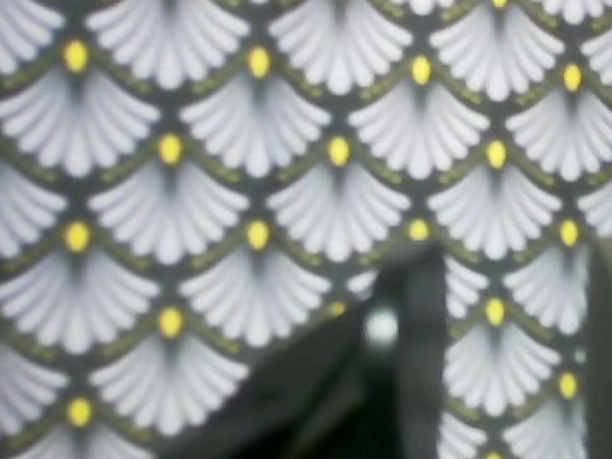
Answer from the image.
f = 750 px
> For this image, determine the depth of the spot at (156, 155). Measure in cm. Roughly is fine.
I'd say 19 centimeters.
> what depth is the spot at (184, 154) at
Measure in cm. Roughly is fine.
It's about 19 centimeters away.
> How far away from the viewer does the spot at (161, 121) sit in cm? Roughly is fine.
I'd estimate 19 centimeters.
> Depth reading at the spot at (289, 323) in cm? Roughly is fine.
Roughly 19 centimeters from the viewpoint.
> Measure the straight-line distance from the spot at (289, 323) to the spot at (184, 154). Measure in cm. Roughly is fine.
It's about 5 centimeters.
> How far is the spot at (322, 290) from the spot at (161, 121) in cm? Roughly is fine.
I get 5 centimeters.
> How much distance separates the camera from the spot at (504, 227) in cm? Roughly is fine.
19 centimeters.
